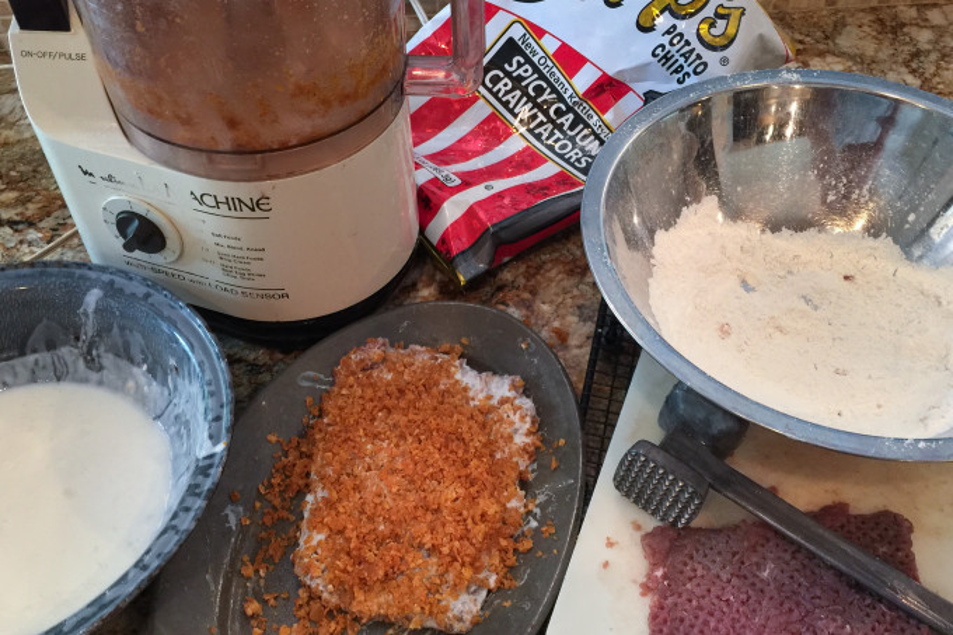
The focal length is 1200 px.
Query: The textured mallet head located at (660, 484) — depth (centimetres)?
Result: 71.0 centimetres
